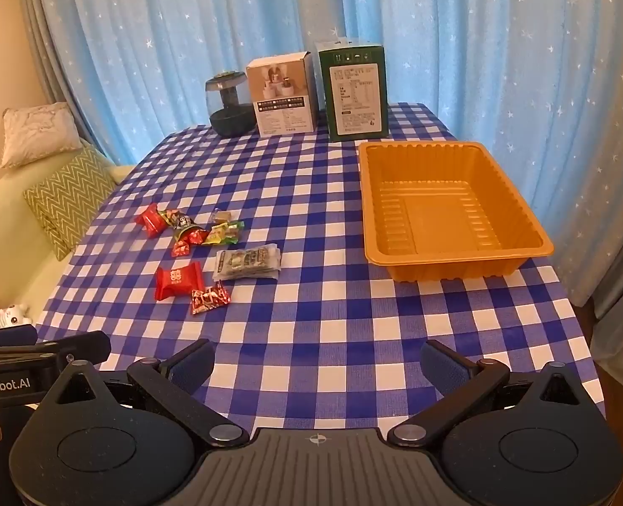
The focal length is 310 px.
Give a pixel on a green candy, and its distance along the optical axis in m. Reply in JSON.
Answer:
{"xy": [224, 233], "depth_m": 0.454}

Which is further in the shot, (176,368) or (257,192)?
(257,192)

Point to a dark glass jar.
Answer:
(229, 106)

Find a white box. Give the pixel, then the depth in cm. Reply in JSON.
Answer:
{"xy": [284, 99], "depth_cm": 66.1}

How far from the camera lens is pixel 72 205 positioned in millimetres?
1060

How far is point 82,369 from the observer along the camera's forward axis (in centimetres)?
6.8

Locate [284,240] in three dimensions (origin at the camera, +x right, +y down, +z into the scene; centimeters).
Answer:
(-3.7, -1.8, 44.2)

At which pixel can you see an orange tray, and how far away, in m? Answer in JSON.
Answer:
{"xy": [451, 267], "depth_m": 0.320}

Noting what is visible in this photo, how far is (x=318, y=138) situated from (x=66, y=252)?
1217mm

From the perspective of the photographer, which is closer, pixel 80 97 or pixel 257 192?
pixel 257 192

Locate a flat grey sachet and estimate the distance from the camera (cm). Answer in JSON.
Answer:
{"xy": [248, 262], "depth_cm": 38.9}

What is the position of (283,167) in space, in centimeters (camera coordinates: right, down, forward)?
(-5.3, -16.5, 59.0)

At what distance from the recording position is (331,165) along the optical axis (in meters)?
0.570

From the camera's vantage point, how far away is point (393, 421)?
24.4 centimetres

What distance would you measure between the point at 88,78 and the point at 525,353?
1776mm

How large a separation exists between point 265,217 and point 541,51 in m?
0.864

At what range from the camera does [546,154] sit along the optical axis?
2.485 ft

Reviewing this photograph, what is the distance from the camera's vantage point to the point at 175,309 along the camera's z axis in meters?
0.375

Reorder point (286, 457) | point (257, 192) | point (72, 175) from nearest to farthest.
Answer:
point (286, 457)
point (257, 192)
point (72, 175)

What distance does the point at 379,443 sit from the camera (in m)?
0.052

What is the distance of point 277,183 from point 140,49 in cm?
96.2

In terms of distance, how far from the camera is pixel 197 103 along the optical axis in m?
1.064

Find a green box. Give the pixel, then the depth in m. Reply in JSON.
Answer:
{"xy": [356, 93], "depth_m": 0.569}
